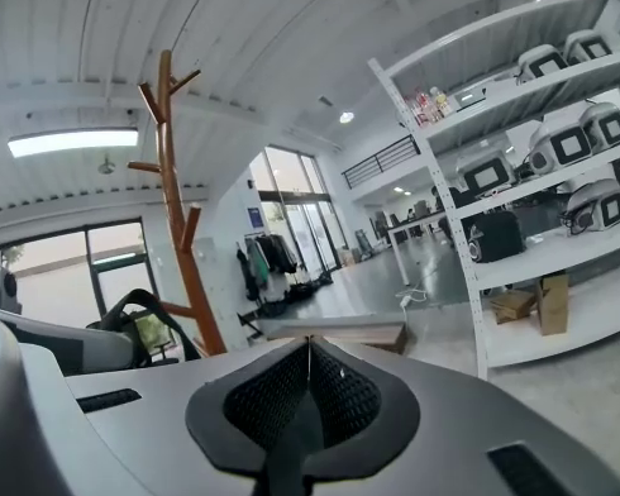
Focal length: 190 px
<question>At what distance from the camera does point <219, 100> appear, in meters? Leave out the unit.</question>
<answer>1.56</answer>
<question>What distance is point <146, 127> from the camera at, in meters? Leave out the unit.</question>
<answer>1.38</answer>
<question>Distance of point <262, 125> from the lens, in meters? Leave out the unit.</question>
<answer>1.98</answer>
<question>Does point <238, 79> or point <261, 187> sit farther from the camera?</question>
<answer>point <261, 187></answer>
<question>Give me the depth of point <271, 324>. I need it in meters. Leave out the unit.</question>
<answer>2.81</answer>
<question>Along the viewing direction, how far away is point <462, 359>, in meters? Leave out the unit.</question>
<answer>0.99</answer>
<question>Please give distance of point <262, 125> from point <219, 100>. I need it in meters. Leave out the unit.</question>
<answer>0.57</answer>
